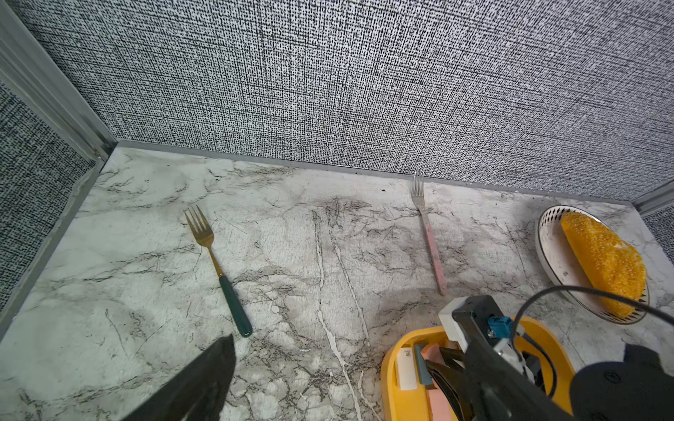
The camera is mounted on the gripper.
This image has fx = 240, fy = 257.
Q: Hauling the green-handled fork at [200, 227] over to the pink-handled fork at [417, 186], which side of the green-handled fork at [200, 227] is the trailing side, right or left?
A: left
Q: Were the pink-handled fork at [417, 186] swapped with the green-handled fork at [200, 227], would the pink-handled fork at [417, 186] move toward the right side of the frame?
A: no
